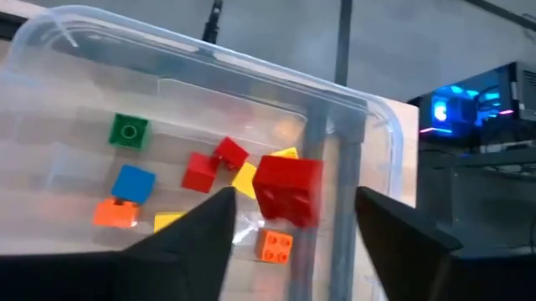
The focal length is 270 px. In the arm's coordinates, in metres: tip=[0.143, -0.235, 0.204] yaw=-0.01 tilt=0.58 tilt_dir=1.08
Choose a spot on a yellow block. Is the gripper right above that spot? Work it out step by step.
Yellow block: pixel (243, 182)
Spot straight below the gripper: (227, 193)
Error right in the image ≈ 0.013 m
Error up in the image ≈ 0.012 m
Image right, in the arm's axes = (cos(yaw), sin(yaw)) = (cos(-0.01), sin(-0.01)) = (1.000, -0.010)
Image up, in the arm's axes = (-sin(yaw), cos(yaw)) = (0.010, 1.000)
Move = error right × image right + error up × image up = 0.013 × (1.000, -0.010) + 0.012 × (0.010, 1.000) = (0.013, 0.012) m
Goal = tip + move = (0.143, -0.235) + (0.013, 0.012) = (0.156, -0.223) m
Distance to move = √(0.013² + 0.012²) = 0.018 m
Lined up (within 0.02 m)? 0.018 < 0.02, so yes
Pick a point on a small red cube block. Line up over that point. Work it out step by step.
Small red cube block: pixel (202, 170)
Spot straight below the gripper: (227, 193)
Error right in the image ≈ -0.030 m
Error up in the image ≈ 0.025 m
Image right, in the arm's axes = (cos(yaw), sin(yaw)) = (cos(-0.01), sin(-0.01)) = (1.000, -0.010)
Image up, in the arm's axes = (-sin(yaw), cos(yaw)) = (0.010, 1.000)
Move = error right × image right + error up × image up = -0.030 × (1.000, -0.010) + 0.025 × (0.010, 1.000) = (-0.030, 0.025) m
Goal = tip + move = (0.143, -0.235) + (-0.030, 0.025) = (0.113, -0.210) m
Distance to move = √((-0.030)² + 0.025²) = 0.039 m
Lined up already (within 0.02 m)? 0.039 ≥ 0.02, so no
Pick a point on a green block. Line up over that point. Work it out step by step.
Green block: pixel (131, 129)
Spot straight below the gripper: (227, 193)
Error right in the image ≈ -0.103 m
Error up in the image ≈ 0.064 m
Image right, in the arm's axes = (cos(yaw), sin(yaw)) = (cos(-0.01), sin(-0.01)) = (1.000, -0.010)
Image up, in the arm's axes = (-sin(yaw), cos(yaw)) = (0.010, 1.000)
Move = error right × image right + error up × image up = -0.103 × (1.000, -0.010) + 0.064 × (0.010, 1.000) = (-0.102, 0.065) m
Goal = tip + move = (0.143, -0.235) + (-0.102, 0.065) = (0.041, -0.170) m
Distance to move = √((-0.102)² + 0.065²) = 0.121 m
Lined up already (within 0.02 m)? 0.121 ≥ 0.02, so no
